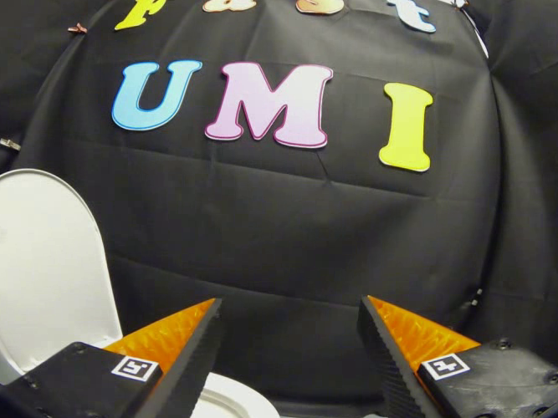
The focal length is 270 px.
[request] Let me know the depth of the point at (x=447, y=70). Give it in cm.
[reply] 71.2 centimetres
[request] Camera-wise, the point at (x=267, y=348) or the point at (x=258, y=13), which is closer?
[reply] the point at (x=267, y=348)
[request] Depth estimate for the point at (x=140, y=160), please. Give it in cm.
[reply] 79.2 centimetres
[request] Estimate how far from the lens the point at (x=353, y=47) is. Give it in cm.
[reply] 75.5 centimetres
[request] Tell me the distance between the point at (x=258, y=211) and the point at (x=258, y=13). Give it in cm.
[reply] 88.2 centimetres
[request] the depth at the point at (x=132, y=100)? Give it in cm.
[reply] 82.3 centimetres
